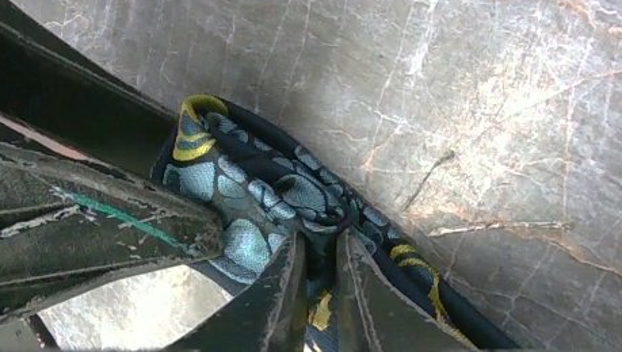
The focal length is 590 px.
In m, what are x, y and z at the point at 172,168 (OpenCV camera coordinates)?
(-0.036, -0.002, 0.152)

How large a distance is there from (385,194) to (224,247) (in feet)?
0.144

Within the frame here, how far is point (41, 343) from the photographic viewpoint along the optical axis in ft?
0.819

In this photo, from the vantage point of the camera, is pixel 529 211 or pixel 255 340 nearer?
pixel 255 340

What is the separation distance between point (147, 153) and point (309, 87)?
0.168ft

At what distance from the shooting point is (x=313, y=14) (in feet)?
0.535

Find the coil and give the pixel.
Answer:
(316, 261)

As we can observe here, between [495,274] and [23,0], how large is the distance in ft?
0.709

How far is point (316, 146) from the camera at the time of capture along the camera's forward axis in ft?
0.541

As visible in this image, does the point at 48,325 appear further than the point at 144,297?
Yes

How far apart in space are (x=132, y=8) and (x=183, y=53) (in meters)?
0.031

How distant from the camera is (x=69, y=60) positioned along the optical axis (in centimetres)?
15.6

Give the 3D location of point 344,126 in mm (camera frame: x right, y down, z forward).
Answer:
(9, -13, 159)

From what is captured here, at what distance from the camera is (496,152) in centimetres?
13.6

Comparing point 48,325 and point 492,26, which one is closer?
point 492,26

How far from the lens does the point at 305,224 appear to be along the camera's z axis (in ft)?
0.468

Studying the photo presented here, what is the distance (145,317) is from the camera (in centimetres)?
21.0

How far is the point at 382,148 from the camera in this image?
0.502ft
